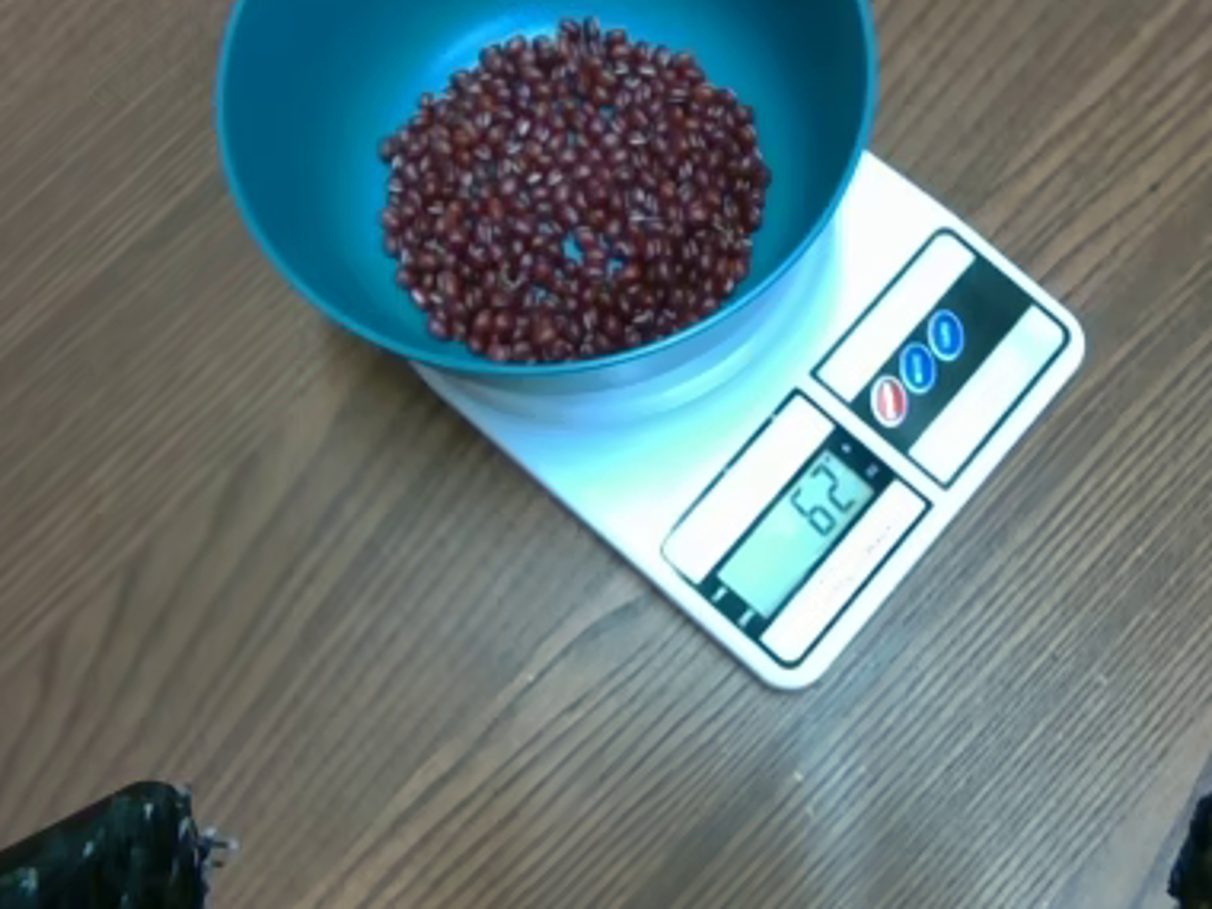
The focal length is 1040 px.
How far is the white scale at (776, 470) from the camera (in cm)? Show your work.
Actual span ~ 15.0 cm
Opposite edges: (606, 538), (914, 188)
Span in the image = sqrt((914 - 606)**2 + (538 - 188)**2) = 466 px
Depth = focal length * actual span / span in the image = 1040 * 15.0 / 466 = 33.5 cm
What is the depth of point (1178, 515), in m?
0.329
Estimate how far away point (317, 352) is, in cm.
35.3
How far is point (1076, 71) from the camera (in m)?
0.370
